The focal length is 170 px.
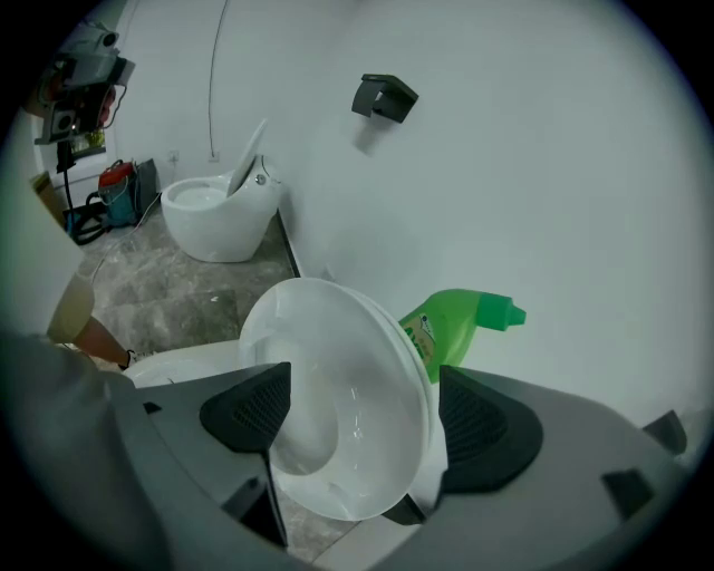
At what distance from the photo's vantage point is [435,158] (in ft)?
1.087

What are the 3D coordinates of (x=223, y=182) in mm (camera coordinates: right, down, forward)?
(-814, -601, 746)

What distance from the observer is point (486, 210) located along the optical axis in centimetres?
27.3

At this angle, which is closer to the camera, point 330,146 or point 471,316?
point 471,316

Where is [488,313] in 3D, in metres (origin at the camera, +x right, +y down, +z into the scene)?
(0.111, 0.027, 0.124)

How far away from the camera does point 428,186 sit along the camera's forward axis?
360mm

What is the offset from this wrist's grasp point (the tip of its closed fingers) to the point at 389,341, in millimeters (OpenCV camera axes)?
(30, -8, 18)

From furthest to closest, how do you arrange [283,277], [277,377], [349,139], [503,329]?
[283,277], [349,139], [503,329], [277,377]

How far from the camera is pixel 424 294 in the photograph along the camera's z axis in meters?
0.409

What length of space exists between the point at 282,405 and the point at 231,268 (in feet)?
3.738

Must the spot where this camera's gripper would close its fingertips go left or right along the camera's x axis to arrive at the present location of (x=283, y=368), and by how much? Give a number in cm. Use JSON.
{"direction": "left", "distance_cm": 3.5}

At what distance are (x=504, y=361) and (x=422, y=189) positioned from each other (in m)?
0.439

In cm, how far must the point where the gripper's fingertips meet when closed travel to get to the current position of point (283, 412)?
5.1

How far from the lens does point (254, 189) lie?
24.86 inches

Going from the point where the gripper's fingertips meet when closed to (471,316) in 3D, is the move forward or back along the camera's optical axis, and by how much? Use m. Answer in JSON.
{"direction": "forward", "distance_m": 0.028}

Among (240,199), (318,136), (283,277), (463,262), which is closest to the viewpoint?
(463,262)

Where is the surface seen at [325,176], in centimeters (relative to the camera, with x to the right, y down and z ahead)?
(-16.4, -50.0, 70.3)

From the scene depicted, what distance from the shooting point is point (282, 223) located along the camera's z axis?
1230 millimetres

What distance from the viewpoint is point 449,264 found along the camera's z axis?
1.156 feet

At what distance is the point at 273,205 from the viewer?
2.547ft

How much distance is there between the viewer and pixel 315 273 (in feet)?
2.848

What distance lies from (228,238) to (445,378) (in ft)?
3.471

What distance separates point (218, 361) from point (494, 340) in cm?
64.2

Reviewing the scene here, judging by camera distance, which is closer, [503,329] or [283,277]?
[503,329]

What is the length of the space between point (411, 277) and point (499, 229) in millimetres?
235

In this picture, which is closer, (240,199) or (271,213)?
(240,199)

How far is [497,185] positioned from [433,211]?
15.1cm
